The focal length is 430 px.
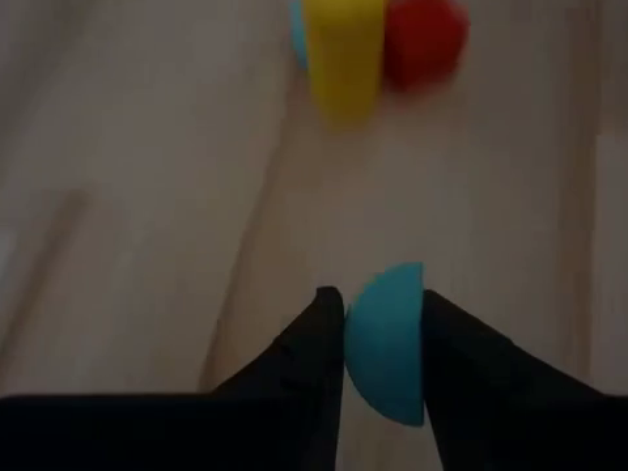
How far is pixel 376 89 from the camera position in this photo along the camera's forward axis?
17.7cm

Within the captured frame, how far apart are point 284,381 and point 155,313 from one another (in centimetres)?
11.8

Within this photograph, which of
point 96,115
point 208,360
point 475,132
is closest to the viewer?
point 208,360

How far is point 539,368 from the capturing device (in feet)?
0.210

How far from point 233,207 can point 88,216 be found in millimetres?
61

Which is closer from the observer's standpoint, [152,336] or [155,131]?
[152,336]

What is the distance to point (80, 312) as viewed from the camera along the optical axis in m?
0.168

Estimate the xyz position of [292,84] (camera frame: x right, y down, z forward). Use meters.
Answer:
(-0.010, -0.069, 0.195)

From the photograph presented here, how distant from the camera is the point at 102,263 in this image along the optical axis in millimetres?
174

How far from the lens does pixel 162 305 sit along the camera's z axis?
6.54 inches

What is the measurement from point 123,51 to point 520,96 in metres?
0.186

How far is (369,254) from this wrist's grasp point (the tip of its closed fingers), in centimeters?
5.8

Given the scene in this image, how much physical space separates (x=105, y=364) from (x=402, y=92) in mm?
163

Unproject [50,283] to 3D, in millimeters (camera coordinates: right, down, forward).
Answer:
(-103, 19, 174)

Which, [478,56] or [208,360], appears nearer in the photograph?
[208,360]

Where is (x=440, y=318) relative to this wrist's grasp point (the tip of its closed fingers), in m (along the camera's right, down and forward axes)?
(0.008, -0.003, -0.023)

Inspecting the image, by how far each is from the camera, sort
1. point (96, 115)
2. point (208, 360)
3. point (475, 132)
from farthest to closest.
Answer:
1. point (96, 115)
2. point (475, 132)
3. point (208, 360)

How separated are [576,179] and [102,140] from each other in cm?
20.4

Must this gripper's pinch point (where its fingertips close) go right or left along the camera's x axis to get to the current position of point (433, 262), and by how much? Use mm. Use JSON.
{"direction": "right", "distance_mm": 28}

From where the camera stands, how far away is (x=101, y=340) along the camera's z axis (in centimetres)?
16.4

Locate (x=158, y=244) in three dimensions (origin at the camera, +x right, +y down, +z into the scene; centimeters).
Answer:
(-6.2, 0.3, 17.5)

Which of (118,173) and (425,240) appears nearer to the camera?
(425,240)

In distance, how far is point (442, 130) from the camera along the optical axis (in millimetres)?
180

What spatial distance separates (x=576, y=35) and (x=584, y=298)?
12.7 cm

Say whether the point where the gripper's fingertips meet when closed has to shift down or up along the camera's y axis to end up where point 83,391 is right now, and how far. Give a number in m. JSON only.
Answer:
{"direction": "down", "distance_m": 0.038}

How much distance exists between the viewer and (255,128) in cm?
18.9

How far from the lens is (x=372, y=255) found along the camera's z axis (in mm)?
165
